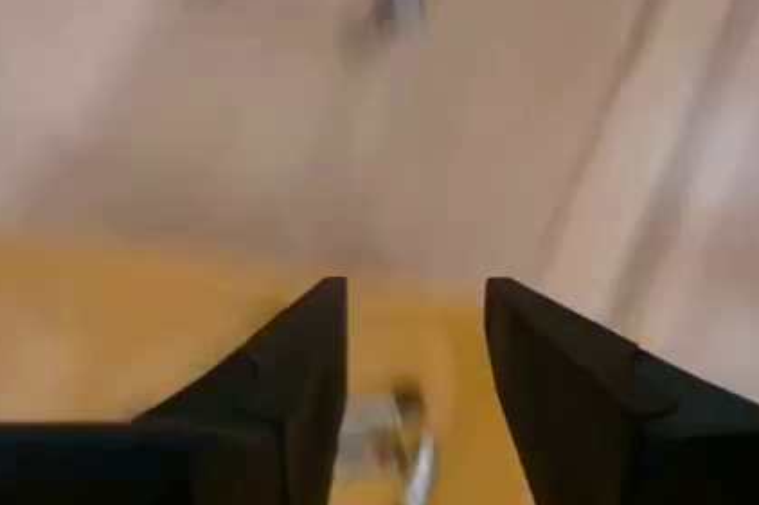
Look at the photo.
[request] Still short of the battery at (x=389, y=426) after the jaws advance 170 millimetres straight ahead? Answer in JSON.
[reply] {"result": false}
